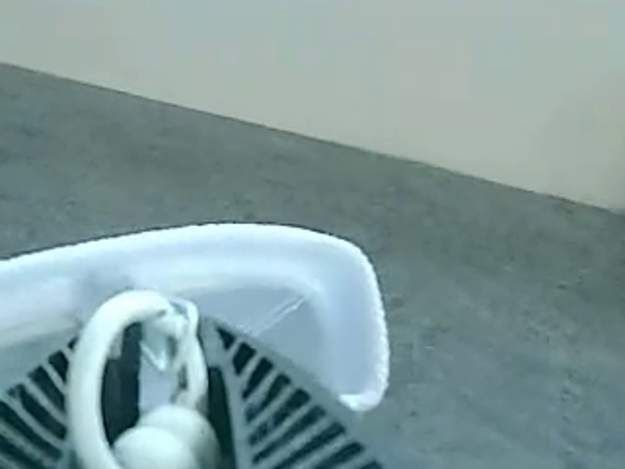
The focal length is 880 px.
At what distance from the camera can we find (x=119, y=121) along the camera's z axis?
52.2 cm

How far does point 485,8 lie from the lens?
51.8cm

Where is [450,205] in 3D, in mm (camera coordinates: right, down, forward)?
(84, -18, 549)

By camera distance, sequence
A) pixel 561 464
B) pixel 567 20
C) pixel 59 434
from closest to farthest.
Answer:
pixel 59 434
pixel 561 464
pixel 567 20

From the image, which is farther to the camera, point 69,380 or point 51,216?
point 51,216

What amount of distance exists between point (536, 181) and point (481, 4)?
0.440ft

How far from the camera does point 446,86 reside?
0.549 meters

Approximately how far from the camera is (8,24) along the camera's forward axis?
1.701ft

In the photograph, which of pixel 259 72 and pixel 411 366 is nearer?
pixel 411 366

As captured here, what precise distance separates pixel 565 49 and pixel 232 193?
0.218 metres

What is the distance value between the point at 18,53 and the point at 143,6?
8.8 centimetres

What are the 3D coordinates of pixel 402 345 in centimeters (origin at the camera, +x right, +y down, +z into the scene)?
(4.3, 5.3, 43.9)

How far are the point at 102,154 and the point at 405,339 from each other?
0.648 feet

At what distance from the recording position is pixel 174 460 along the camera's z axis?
10.3 centimetres

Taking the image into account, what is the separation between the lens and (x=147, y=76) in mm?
543

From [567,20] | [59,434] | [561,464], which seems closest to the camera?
[59,434]

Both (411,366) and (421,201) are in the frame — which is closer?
(411,366)

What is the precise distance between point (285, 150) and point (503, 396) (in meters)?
0.202

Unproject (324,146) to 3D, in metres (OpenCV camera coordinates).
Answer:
(0.008, -0.056, 0.561)

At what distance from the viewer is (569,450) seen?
1.363 feet

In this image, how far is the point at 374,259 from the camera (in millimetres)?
484

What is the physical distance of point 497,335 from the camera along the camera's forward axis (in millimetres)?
464

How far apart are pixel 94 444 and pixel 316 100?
468 millimetres
